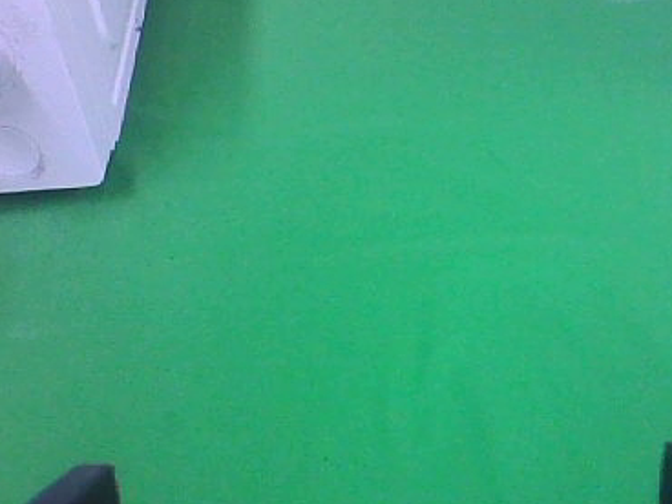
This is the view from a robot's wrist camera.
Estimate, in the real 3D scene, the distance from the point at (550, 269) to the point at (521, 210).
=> 4.6 cm
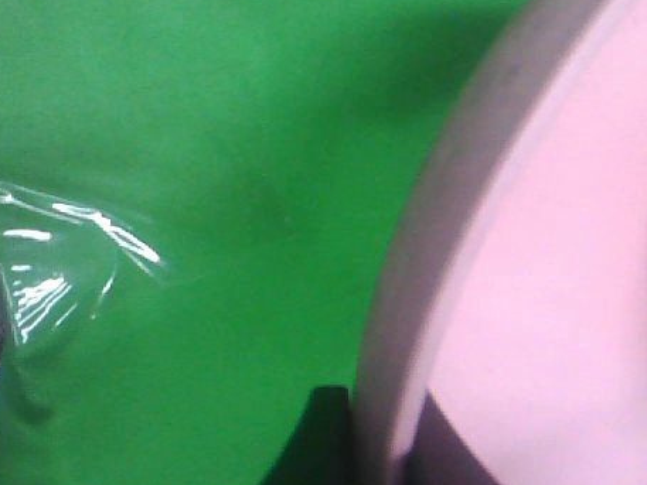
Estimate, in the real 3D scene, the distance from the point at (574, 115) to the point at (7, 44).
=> 14.2 cm
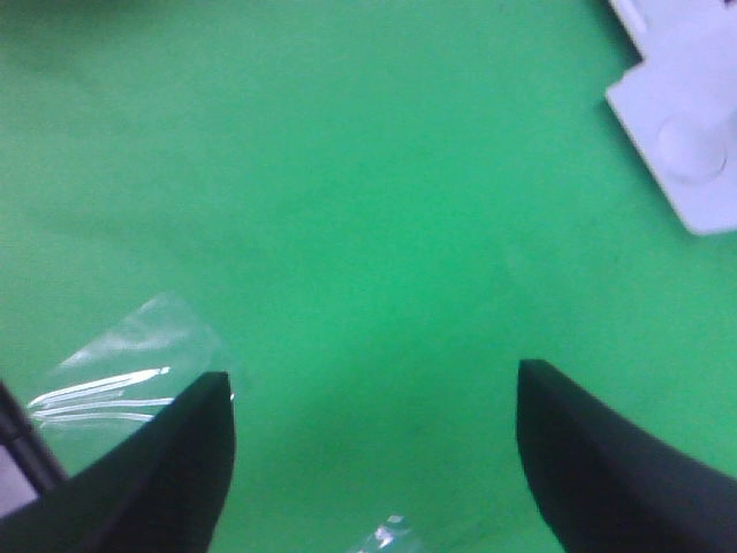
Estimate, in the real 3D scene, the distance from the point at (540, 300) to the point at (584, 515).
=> 21.7 cm
